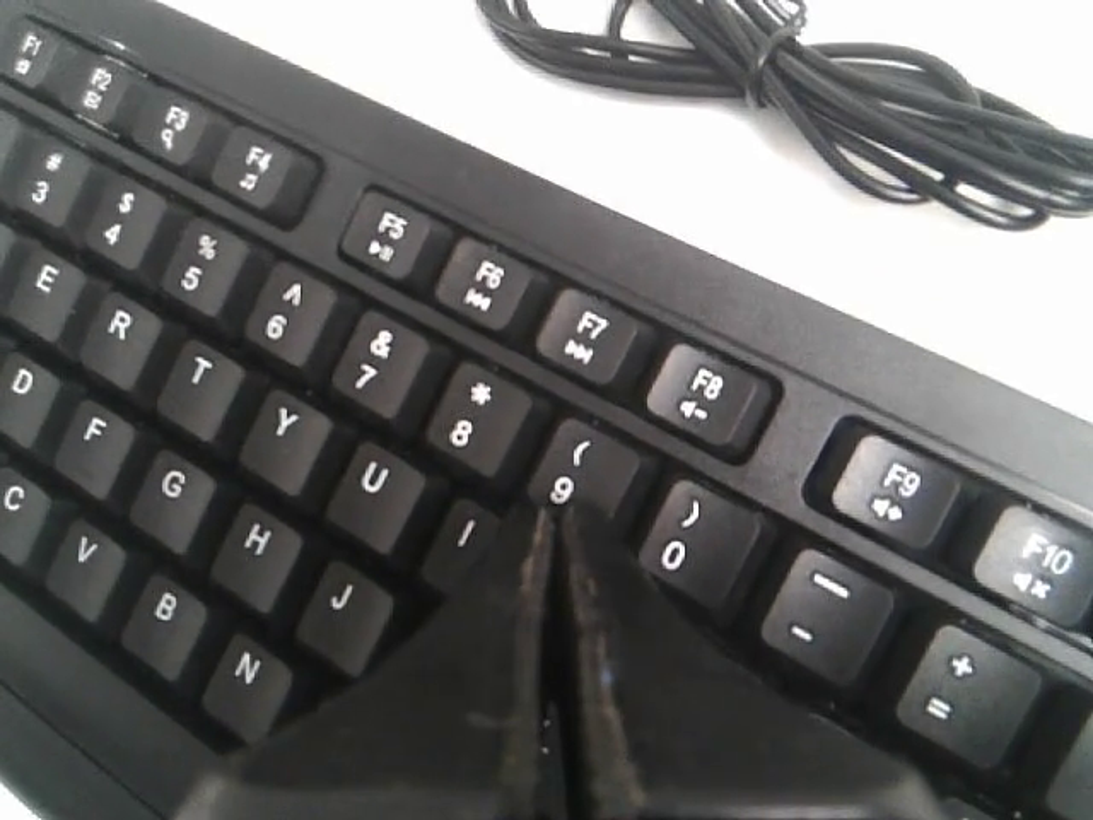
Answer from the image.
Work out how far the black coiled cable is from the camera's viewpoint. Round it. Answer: 0.13 m
